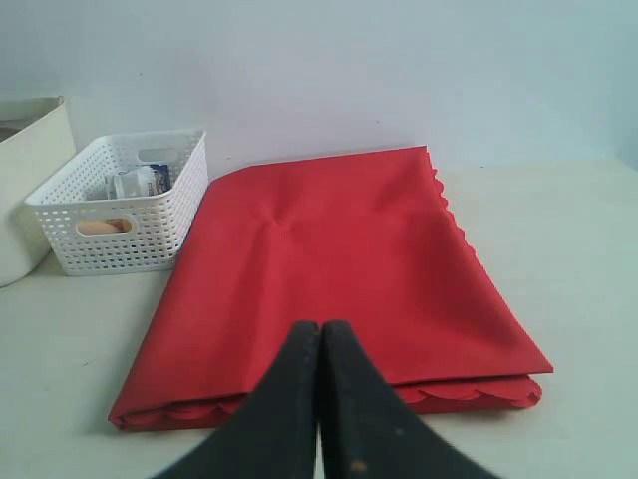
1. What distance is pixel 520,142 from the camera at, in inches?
Approx. 27.0 in.
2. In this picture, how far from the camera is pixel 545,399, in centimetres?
Approx. 34.5 cm.
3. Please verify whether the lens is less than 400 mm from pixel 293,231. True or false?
False.
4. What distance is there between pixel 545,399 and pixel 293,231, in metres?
Approx. 0.303 m.
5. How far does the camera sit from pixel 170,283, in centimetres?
Approx. 47.5 cm.
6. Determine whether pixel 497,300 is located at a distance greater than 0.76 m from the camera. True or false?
False.
